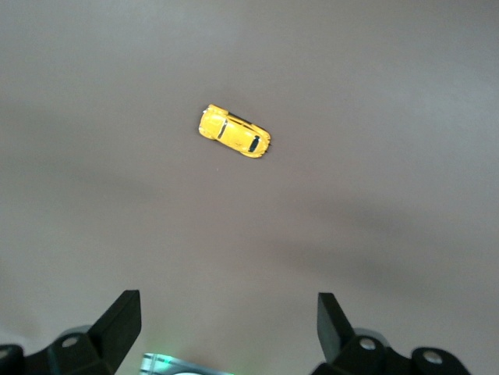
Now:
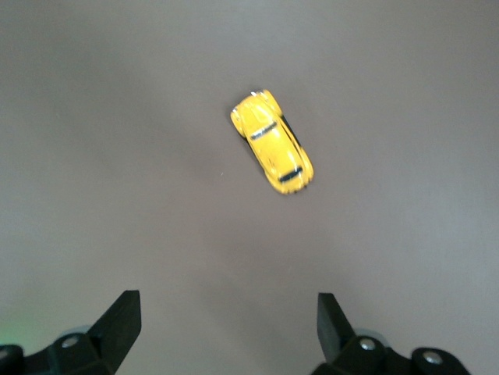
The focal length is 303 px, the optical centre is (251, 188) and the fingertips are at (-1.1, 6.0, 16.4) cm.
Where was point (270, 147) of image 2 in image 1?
[231, 136]
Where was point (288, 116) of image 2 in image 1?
[232, 109]
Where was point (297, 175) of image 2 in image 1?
[258, 141]
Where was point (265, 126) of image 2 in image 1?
[222, 126]
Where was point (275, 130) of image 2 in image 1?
[229, 124]
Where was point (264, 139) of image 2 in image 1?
[225, 133]
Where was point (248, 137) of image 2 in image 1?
[216, 138]
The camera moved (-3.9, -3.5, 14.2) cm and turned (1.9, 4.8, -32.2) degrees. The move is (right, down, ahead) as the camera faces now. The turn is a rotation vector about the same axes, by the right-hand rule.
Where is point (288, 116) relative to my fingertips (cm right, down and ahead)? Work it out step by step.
In image 1: (232, 109)
Lens distortion: small
With the camera's turn undone = (232, 109) rotated by (-1.9, -4.8, 32.2) degrees = (250, 114)
Disparity in x = 250 - 288 = -38 px
Pixels from centre = 250 - 251 = -1 px
Depth = (focal length * move right - pixels from centre * move ahead) / disparity = (303 * (-3.9) - (-1) * 14.2) / (-38) = (-1181.7 - (-14.2)) / (-38) = -1167.5 / (-38) = 30.7 cm
Right of the camera = (x - centre x) * depth / focal length = (288 - 251) * 30.7 / 303 = 3.7 cm
Down from the camera = (y - centre y) * depth / focal length = (116 - 188) * 30.7 / 303 = -7.3 cm
From the fingertips = (right, down, depth) - fingertips = (3.7, -7.3, 30.7) - (-1.1, 6.0, 16.4) = (4.8, -13.3, 14.3) cm
Between the fingers? no
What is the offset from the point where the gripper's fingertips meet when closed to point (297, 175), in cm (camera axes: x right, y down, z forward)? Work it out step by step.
In image 1: (258, 141)
Lens distortion: small
With the camera's turn undone = (258, 141) rotated by (-1.9, -4.8, 32.2) degrees = (255, 155)
Disparity in x = 255 - 297 = -42 px
Pixels from centre = 255 - 251 = 4 px
Depth = (focal length * move right - pixels from centre * move ahead) / disparity = (303 * (-3.9) - 4 * 14.2) / (-42) = (-1181.7 - 56.8) / (-42) = -1238.5 / (-42) = 29.5 cm
Right of the camera = (x - centre x) * depth / focal length = (297 - 251) * 29.5 / 303 = 4.5 cm
Down from the camera = (y - centre y) * depth / focal length = (175 - 188) * 29.5 / 303 = -1.3 cm
From the fingertips = (right, down, depth) - fingertips = (4.5, -1.3, 29.5) - (-1.1, 6.0, 16.4) = (5.6, -7.3, 13.1) cm
Between the fingers? no
